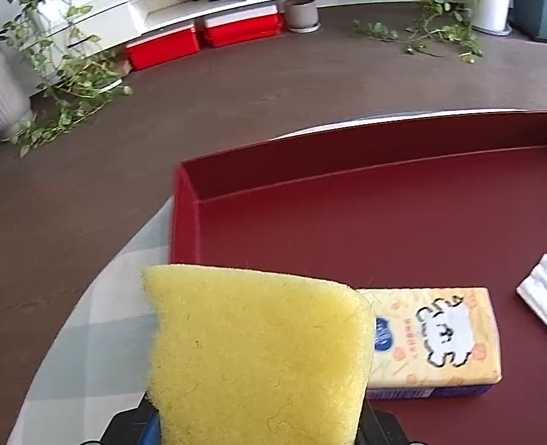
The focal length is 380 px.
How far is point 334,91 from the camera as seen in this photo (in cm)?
124.7

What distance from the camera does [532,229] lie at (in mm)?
225

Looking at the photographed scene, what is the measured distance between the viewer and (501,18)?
4.779 feet

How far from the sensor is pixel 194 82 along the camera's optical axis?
4.754 ft

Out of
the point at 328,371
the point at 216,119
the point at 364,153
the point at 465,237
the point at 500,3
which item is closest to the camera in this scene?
the point at 328,371

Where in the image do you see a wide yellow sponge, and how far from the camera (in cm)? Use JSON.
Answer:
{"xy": [262, 401], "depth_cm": 8.0}

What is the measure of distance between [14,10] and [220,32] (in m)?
1.035

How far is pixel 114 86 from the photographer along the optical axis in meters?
1.535

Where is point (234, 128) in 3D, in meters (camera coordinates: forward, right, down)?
(1.184, -0.120, -0.304)

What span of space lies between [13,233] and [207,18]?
1.227 m

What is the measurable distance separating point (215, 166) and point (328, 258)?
0.339 ft

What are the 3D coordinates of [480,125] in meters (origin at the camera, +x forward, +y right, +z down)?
(0.264, 0.164, -0.083)

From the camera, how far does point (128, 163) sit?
3.819 ft

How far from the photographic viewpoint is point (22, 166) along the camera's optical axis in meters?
1.345

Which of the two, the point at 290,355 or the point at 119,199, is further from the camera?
the point at 119,199

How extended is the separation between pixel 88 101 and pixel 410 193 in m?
1.585

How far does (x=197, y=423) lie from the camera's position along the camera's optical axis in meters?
0.082

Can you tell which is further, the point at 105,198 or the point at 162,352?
the point at 105,198
